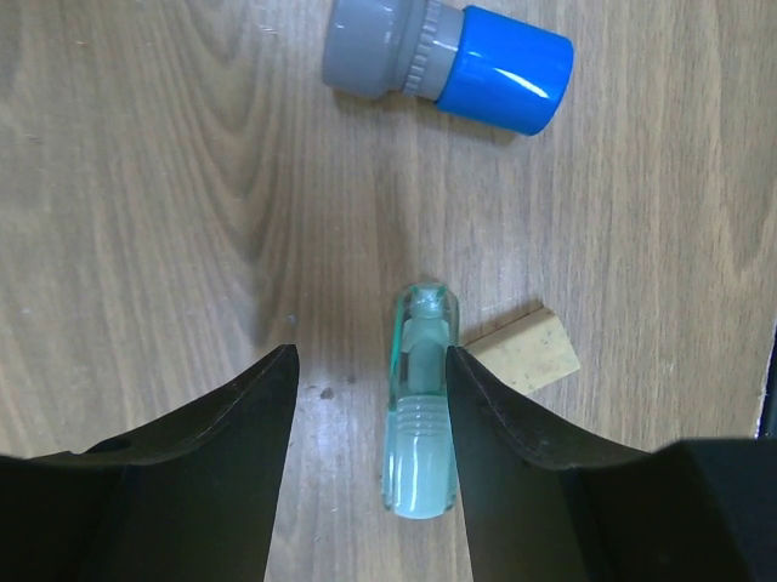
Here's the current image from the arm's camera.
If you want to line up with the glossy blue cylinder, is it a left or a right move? right
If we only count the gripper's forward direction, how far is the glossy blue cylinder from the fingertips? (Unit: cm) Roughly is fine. 4 cm
